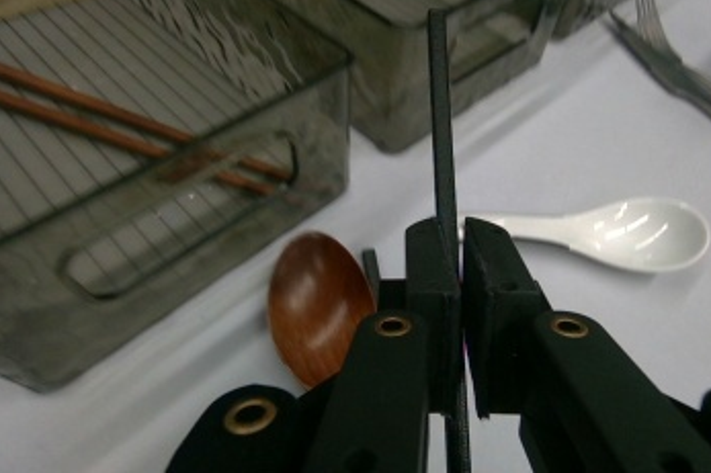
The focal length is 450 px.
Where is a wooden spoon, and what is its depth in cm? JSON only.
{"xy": [322, 299], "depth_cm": 18.0}
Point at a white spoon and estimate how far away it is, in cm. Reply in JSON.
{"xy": [644, 234], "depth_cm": 22.0}
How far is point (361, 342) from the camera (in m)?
0.066
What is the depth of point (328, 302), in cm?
18.0
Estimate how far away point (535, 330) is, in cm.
7.1
